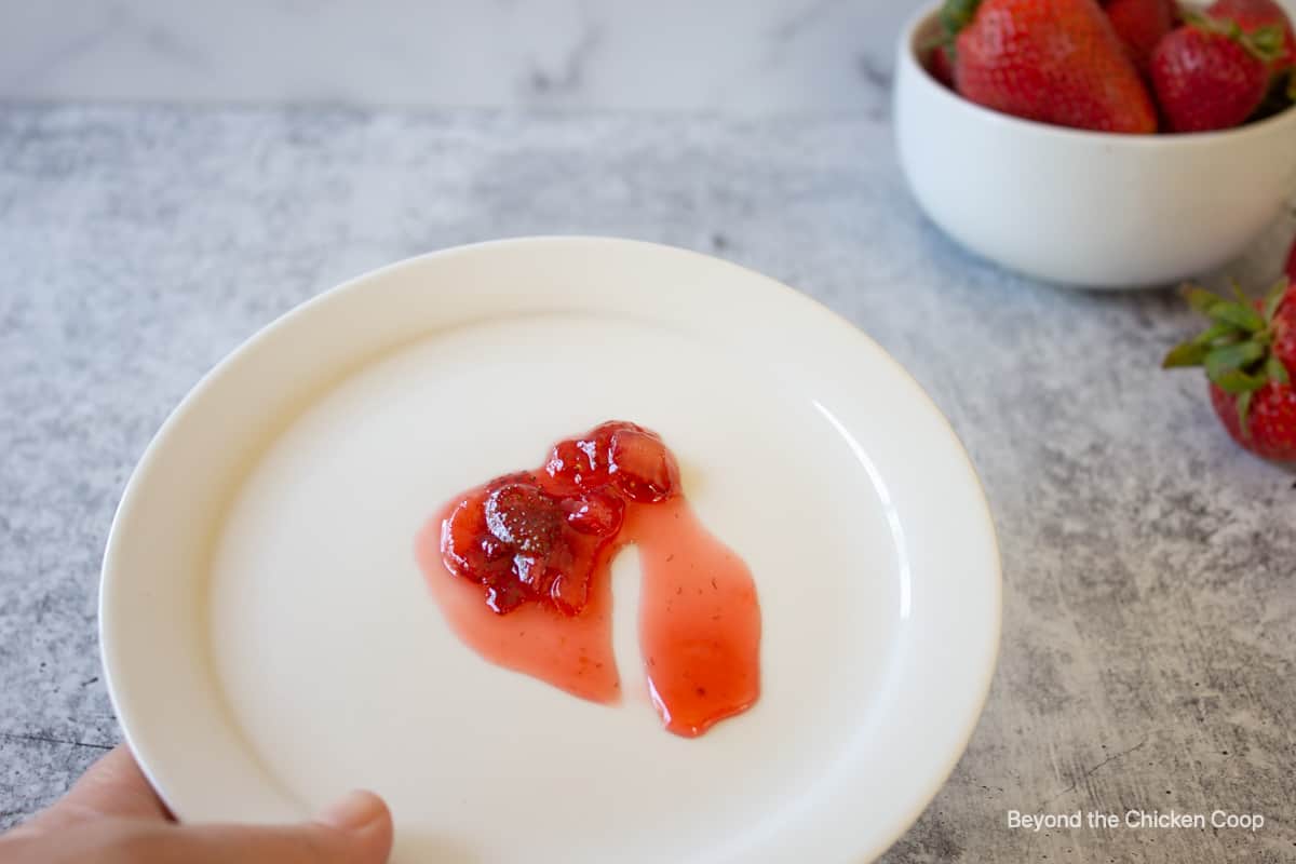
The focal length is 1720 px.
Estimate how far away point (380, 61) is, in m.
0.61
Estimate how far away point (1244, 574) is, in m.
0.44
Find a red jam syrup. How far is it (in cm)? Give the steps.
Position in the image: (564, 578)
Edges: (449, 502), (758, 661)
Size in the image = sqrt((758 - 449)^2 + (661 - 502)^2) = 348 px
Actual size ≈ 7.9 cm
Depth = focal length * actual size / size in the image = 1720 * 7.9 / 348 = 39.0 cm
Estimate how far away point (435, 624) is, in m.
0.38
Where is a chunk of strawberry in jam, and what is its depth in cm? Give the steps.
Position in the image: (524, 515)
Edges: (490, 489), (556, 541)
Size in the image = sqrt((556 - 490)^2 + (541 - 489)^2) = 84 px
Actual size ≈ 1.9 cm
Depth = focal length * actual size / size in the image = 1720 * 1.9 / 84 = 38.9 cm
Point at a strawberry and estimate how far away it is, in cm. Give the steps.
Position in the image: (1210, 76)
Edges: (1158, 99), (1274, 31)
Size in the image = sqrt((1274 - 1158)^2 + (99 - 31)^2) = 134 px
Actual size ≈ 3.8 cm
Depth = focal length * actual size / size in the image = 1720 * 3.8 / 134 = 48.8 cm
